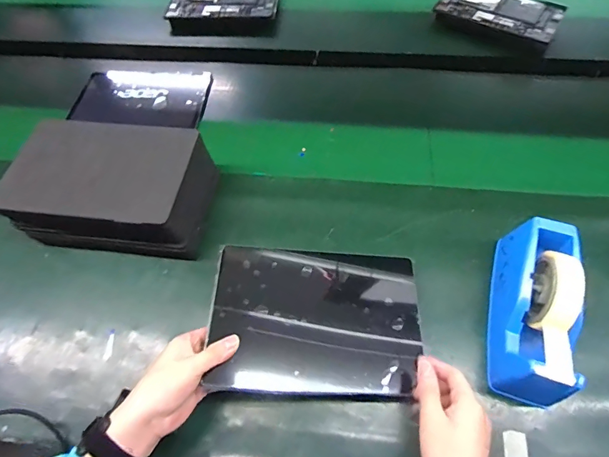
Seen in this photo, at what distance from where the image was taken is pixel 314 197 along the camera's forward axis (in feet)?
1.99

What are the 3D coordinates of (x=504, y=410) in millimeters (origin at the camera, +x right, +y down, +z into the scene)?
(231, 206, 471)

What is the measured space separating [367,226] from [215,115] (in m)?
0.40

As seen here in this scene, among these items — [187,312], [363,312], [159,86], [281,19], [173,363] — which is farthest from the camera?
[281,19]

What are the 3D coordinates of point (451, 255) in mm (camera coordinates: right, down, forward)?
(206, 35, 546)

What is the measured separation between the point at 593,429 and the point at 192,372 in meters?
0.45

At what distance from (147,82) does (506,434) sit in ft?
2.62

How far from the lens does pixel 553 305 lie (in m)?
0.42

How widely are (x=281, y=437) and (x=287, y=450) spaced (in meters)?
0.01

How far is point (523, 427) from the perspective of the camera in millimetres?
461

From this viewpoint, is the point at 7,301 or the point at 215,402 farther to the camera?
the point at 7,301

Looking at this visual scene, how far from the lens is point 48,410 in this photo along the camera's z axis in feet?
1.64

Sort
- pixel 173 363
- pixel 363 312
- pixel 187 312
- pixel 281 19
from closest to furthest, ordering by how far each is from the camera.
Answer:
pixel 173 363 < pixel 363 312 < pixel 187 312 < pixel 281 19

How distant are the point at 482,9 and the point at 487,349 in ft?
2.36

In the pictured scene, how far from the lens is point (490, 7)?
806 millimetres

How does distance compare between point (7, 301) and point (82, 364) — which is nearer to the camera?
point (82, 364)

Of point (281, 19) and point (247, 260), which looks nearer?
point (247, 260)

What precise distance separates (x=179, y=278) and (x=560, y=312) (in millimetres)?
472

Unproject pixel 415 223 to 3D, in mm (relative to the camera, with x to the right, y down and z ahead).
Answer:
(163, -10, 568)

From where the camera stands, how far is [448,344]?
511 millimetres

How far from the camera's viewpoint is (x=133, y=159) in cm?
51.4

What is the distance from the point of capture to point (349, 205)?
590mm

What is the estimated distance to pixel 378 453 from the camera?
462 millimetres
